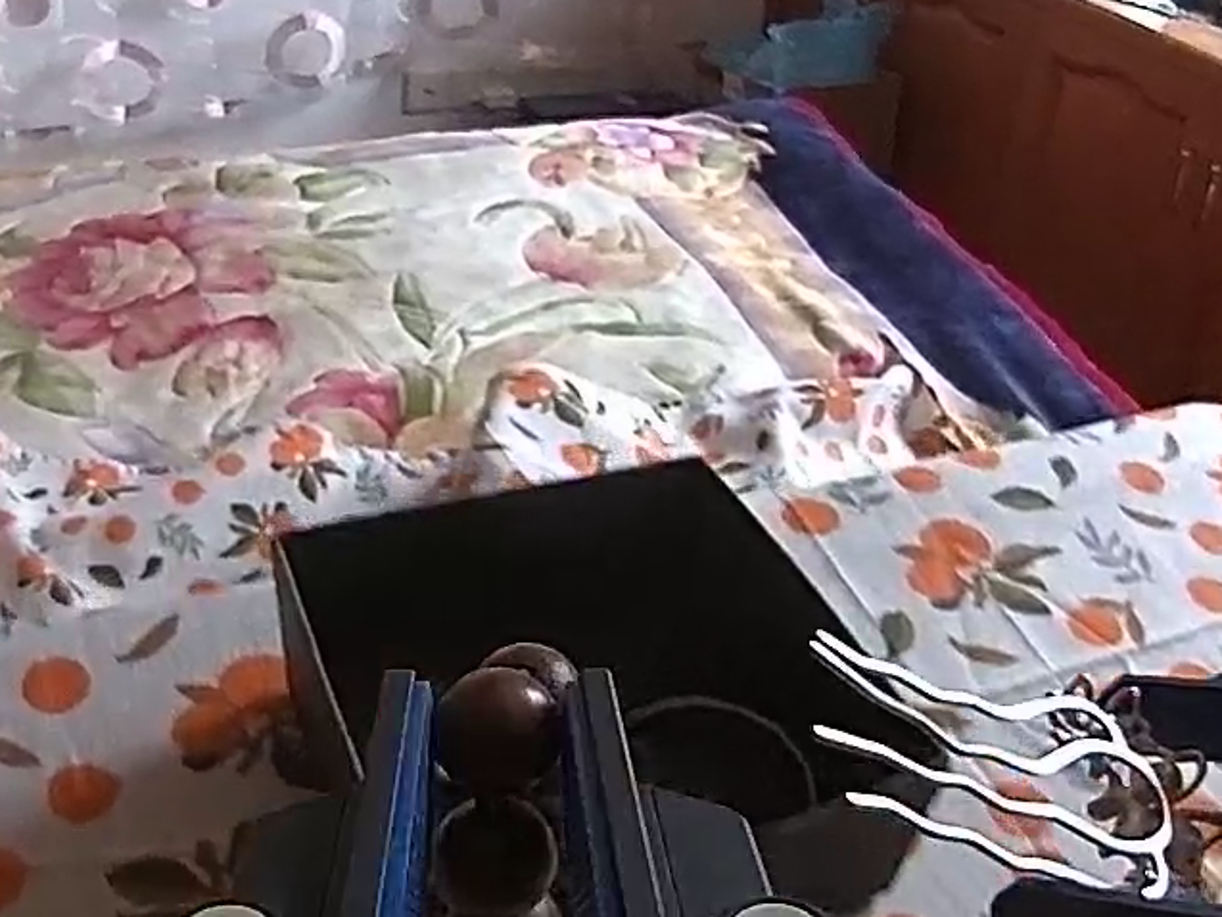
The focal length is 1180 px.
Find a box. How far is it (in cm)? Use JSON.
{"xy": [645, 576], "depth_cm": 34.4}
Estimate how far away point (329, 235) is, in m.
1.206
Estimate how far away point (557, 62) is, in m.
2.194
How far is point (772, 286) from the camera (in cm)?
116.4
